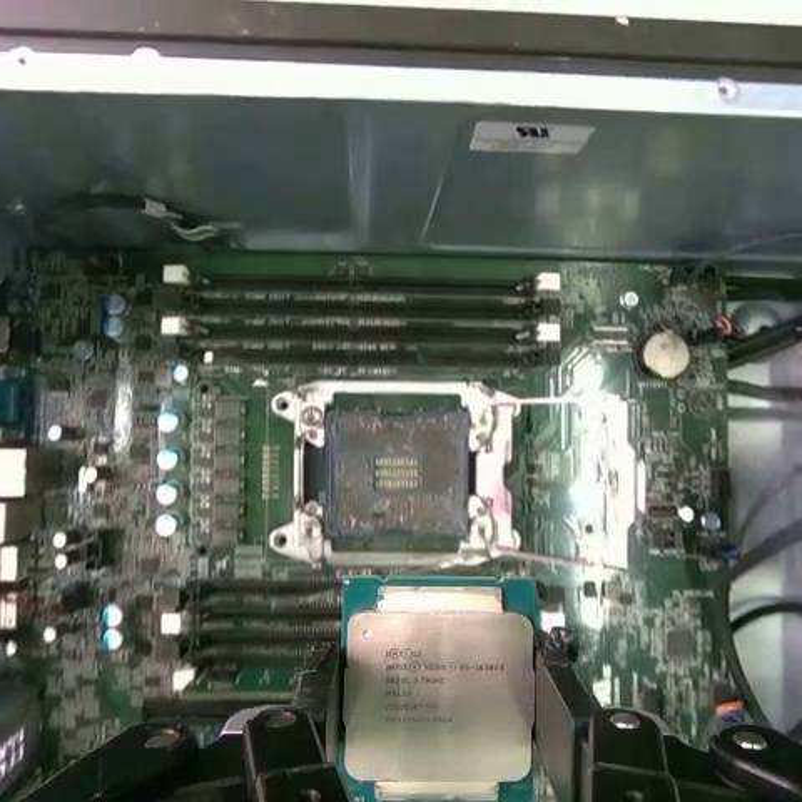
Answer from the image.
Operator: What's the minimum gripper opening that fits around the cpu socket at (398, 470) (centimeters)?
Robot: 8.5 cm wide.
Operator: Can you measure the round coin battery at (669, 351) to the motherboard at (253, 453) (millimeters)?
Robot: My estimate is 179 mm.
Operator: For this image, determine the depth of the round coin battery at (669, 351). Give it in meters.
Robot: Somewhere near 0.279 m.
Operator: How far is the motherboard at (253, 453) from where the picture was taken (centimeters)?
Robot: Somewhere near 27.3 cm.
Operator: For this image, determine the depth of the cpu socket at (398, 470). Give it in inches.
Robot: I'd say 10.8 in.
